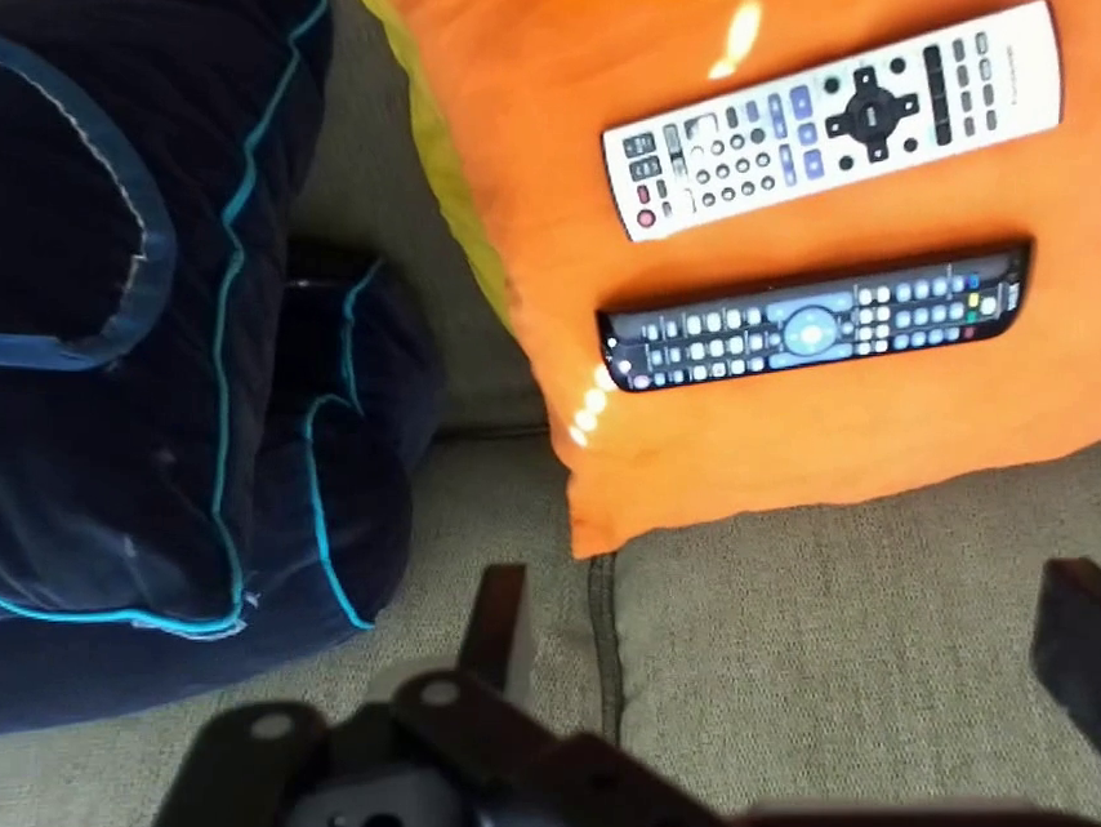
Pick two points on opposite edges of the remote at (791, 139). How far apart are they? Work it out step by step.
Actual size: about 19.6 cm
Endpoints: (612, 194), (1059, 59)
Size in the image = sqrt((1059 - 612)^2 + (194 - 59)^2) = 467 px
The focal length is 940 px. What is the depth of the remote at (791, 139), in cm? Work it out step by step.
Depth = focal length * actual size / size in the image = 940 * 19.6 / 467 = 39.5 cm
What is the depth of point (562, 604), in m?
0.649
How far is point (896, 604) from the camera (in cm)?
59.2
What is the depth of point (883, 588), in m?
0.601
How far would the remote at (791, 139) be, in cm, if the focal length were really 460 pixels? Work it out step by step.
Depth = focal length * actual size / size in the image = 460 * 19.6 / 467 = 19.3 cm
